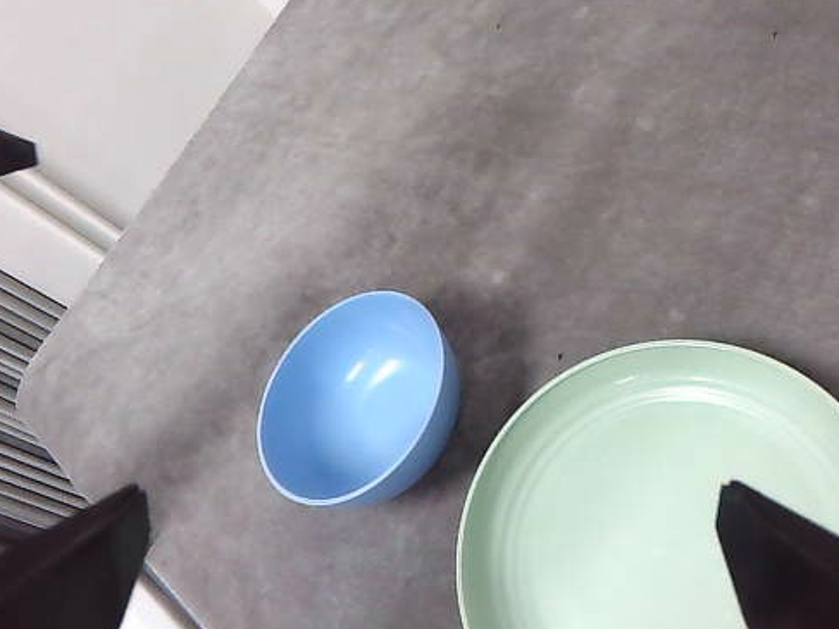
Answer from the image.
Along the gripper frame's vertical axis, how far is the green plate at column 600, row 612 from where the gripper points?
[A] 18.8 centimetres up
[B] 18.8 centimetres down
B
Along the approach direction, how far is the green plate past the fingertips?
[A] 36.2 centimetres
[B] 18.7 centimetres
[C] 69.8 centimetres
B
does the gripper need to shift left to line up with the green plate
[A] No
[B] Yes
A
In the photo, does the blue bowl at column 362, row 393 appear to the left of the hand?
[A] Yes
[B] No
A
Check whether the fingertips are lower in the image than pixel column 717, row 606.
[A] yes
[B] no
B
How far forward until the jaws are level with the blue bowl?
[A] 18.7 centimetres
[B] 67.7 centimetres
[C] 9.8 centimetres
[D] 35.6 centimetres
D
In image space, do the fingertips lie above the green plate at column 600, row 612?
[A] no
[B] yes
B
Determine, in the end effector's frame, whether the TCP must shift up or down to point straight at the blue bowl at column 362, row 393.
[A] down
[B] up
A
